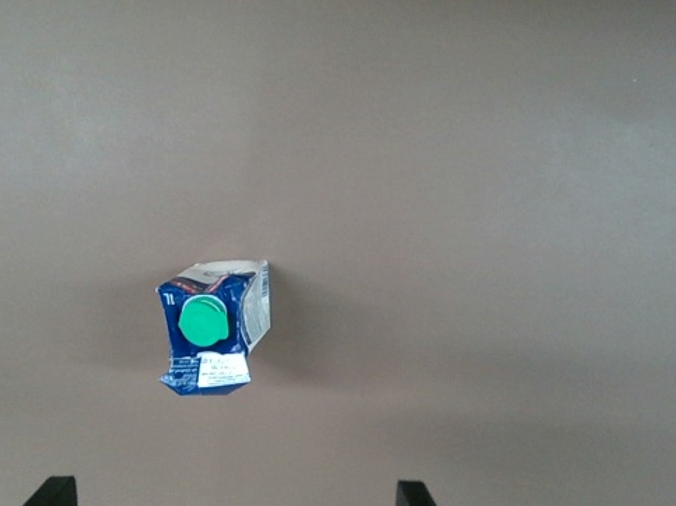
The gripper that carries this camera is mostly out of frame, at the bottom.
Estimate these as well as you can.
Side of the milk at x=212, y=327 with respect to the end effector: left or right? Left!
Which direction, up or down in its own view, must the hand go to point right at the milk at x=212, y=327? Up.
